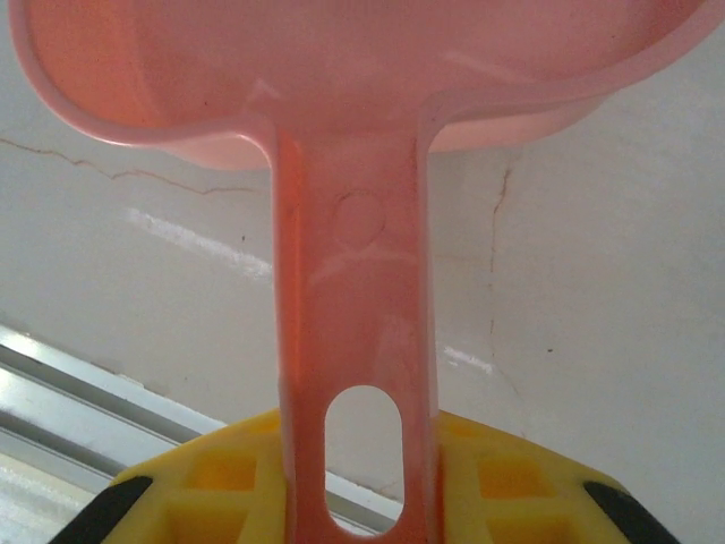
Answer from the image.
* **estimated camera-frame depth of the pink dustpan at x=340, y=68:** 118 mm
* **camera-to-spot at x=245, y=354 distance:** 156 mm
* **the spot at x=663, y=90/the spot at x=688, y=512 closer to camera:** the spot at x=663, y=90
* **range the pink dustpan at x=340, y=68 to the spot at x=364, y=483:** 141 mm
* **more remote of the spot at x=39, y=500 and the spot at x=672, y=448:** the spot at x=39, y=500
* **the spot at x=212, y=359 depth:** 158 mm
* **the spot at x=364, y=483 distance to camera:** 165 mm
